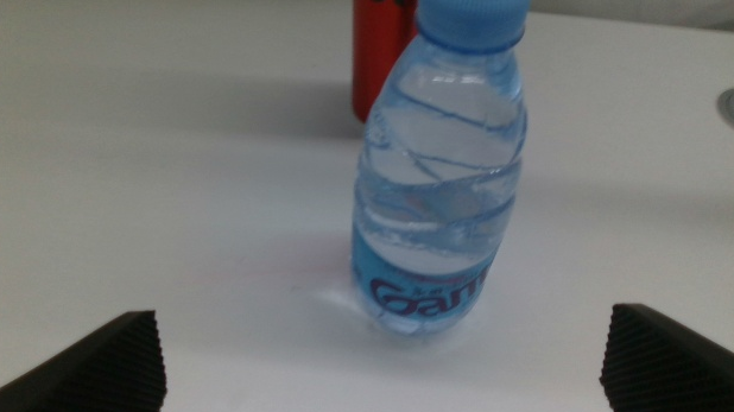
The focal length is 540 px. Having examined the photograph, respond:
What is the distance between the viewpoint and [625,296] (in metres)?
0.283

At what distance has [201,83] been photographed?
0.386 metres

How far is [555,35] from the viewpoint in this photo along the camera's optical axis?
1.447 ft

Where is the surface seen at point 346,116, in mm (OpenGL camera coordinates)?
(-14, 61, -368)

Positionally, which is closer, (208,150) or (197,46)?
(208,150)

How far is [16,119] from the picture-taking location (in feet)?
1.157

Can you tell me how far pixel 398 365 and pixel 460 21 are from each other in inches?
6.47

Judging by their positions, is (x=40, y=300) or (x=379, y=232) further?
(x=40, y=300)

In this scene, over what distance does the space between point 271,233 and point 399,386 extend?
0.111 metres

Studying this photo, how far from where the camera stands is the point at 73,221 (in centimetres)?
30.0

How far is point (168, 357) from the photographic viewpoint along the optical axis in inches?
9.87

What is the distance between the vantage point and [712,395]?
3.37 inches

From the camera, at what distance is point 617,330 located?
0.114 m

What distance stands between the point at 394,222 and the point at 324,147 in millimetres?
161

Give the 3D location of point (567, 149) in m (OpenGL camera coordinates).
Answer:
(0.130, 0.037, -0.353)

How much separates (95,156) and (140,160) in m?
0.029

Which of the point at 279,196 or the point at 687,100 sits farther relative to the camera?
the point at 687,100

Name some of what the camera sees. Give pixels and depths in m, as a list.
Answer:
- blue cap (472, 21): 0.145 m
